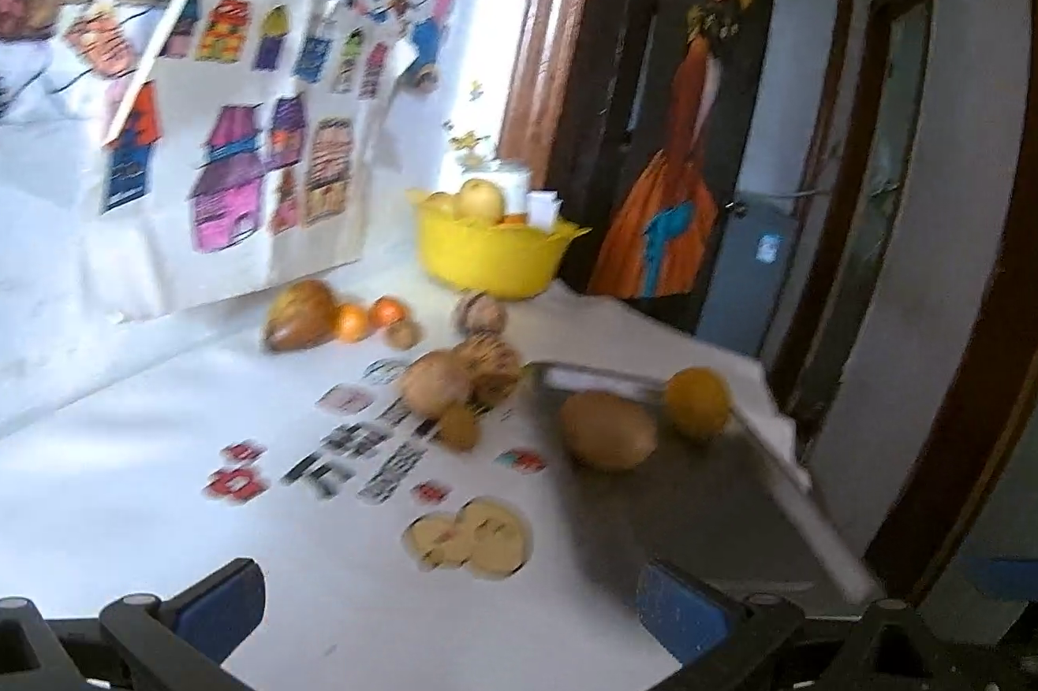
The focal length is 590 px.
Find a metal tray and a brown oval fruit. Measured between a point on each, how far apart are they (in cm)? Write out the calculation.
Metal tray: at (719, 510), depth ≈ 35.2 cm
Brown oval fruit: at (610, 432), depth ≈ 35.6 cm
Offset in the image plane ≈ 9.3 cm
Depth offset = 35.6 - 35.2 = 0.4 cm
Straight-line distance = √(offset in the image plane² + depth offset²) = √(9.3² + 0.4²) = 9.3 cm
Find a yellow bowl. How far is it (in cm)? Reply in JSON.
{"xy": [509, 261], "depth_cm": 62.2}
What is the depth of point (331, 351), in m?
0.457
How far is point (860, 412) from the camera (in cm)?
137.2
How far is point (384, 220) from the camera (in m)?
0.653
